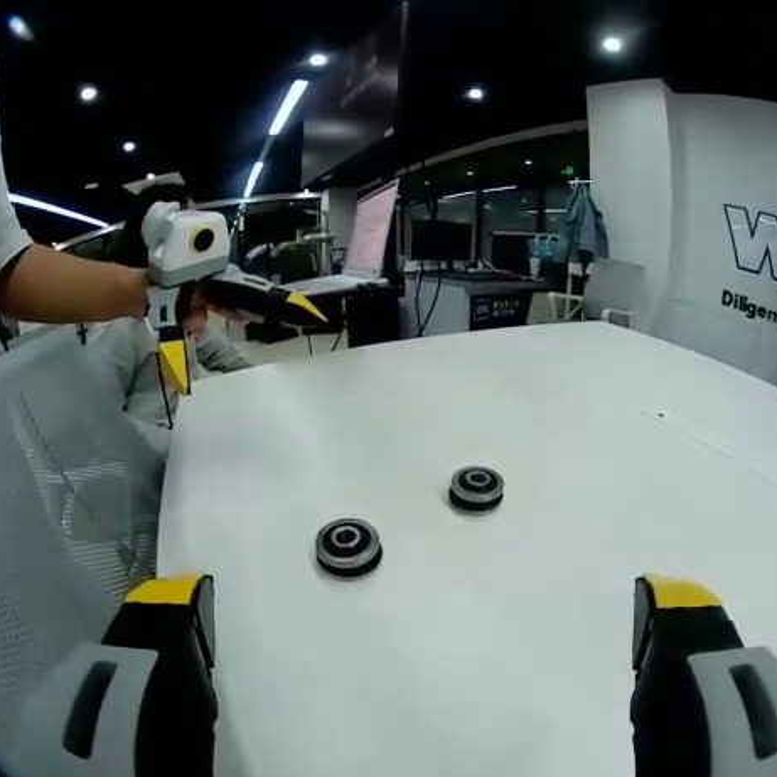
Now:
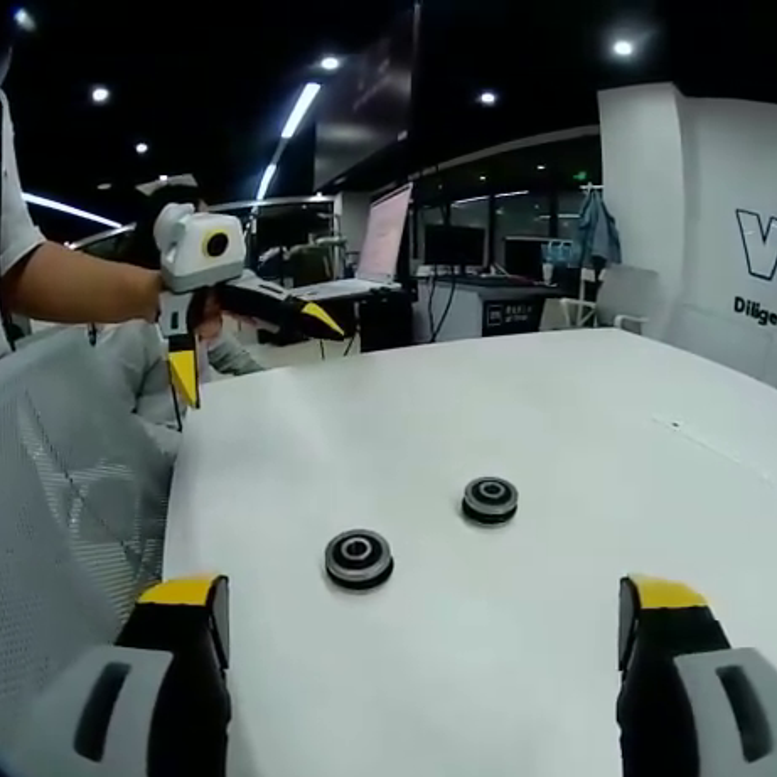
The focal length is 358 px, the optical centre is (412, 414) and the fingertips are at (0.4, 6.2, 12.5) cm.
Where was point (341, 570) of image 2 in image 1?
[331, 558]
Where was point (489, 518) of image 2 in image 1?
[476, 505]
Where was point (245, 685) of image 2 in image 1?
[231, 682]
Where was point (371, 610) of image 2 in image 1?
[361, 599]
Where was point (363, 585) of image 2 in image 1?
[353, 573]
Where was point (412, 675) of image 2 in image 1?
[401, 661]
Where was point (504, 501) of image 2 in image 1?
[490, 489]
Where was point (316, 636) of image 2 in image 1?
[306, 624]
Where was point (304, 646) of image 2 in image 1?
[294, 635]
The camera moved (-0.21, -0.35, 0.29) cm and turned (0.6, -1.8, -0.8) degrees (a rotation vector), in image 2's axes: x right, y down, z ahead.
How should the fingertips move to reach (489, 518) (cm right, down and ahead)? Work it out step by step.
In image 1: (476, 505)
Lens distortion: small
Corrected for the turn = (476, 505) rotated by (-0.6, 1.8, 0.8) degrees = (487, 511)
Parallax in y = 511 − 518 = -7 px, too small to triangulate
Depth ≈ 24.8 cm
Right of the camera ≈ 5.6 cm
Down from the camera ≈ 7.5 cm
From the fingertips = (right, down, depth) − fingertips = (5.6, 7.5, 24.8) − (0.4, 6.2, 12.5) = (5.2, 1.3, 12.3) cm
Would closing now pinch that exact spot? no
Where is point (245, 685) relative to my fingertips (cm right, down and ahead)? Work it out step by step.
In image 1: (231, 682)
Lens distortion: too large to triangulate
Depth ≈ 13.2 cm
Right of the camera ≈ -8.7 cm
Down from the camera ≈ 14.2 cm
From the fingertips = (right, down, depth) − fingertips = (-8.7, 14.2, 13.2) − (0.4, 6.2, 12.5) = (-9.1, 8.0, 0.7) cm
Would closing now pinch that exact spot? no
